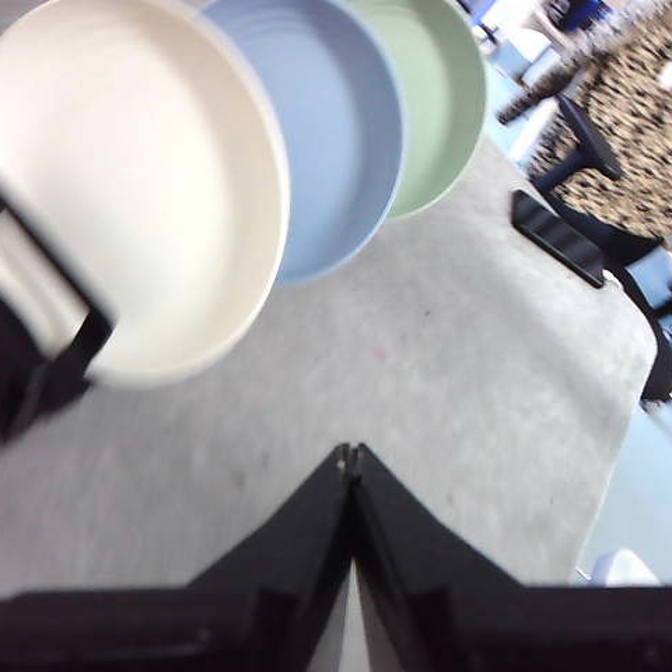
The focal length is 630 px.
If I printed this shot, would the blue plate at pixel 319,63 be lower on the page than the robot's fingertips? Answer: no
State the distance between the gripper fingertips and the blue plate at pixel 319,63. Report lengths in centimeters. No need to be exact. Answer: 35
